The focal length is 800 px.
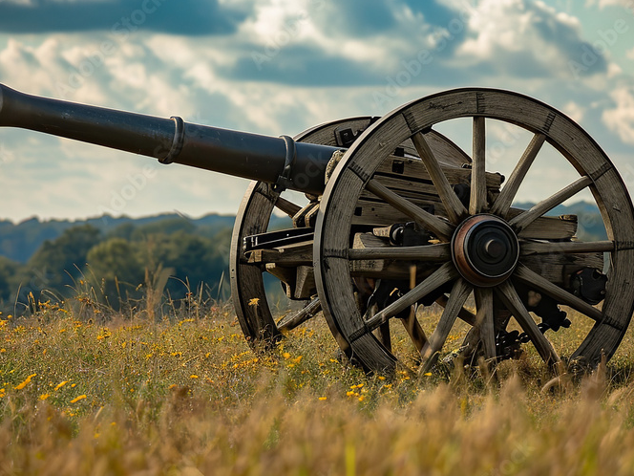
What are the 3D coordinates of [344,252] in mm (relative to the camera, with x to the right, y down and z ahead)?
(168, 90, 4924)

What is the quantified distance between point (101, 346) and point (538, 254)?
3.20 metres

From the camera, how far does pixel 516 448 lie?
247 centimetres

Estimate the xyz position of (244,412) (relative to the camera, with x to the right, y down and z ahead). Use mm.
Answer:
(-325, 790, 3697)

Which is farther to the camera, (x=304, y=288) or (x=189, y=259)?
(x=189, y=259)

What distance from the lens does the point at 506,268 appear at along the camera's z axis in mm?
5259

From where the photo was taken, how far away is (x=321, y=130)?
6.24 m

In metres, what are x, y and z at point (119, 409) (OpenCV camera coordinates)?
(-0.80, 0.70, 3.36)

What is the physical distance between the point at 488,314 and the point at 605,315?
1028 millimetres

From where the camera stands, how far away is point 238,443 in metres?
3.11

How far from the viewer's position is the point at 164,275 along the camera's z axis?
7061 mm

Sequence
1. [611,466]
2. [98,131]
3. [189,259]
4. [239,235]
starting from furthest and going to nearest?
1. [189,259]
2. [239,235]
3. [98,131]
4. [611,466]

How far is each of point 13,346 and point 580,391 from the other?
3.93m

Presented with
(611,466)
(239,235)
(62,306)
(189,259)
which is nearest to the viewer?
(611,466)

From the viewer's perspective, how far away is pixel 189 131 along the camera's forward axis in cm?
525

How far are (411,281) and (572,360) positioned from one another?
4.56 feet

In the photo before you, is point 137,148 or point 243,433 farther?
point 137,148

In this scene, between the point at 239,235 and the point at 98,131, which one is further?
the point at 239,235

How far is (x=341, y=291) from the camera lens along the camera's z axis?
4883 millimetres

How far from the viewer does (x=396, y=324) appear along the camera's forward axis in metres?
8.39

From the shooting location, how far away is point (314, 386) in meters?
4.90

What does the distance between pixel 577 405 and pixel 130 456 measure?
7.08 ft

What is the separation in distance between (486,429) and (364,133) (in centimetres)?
297
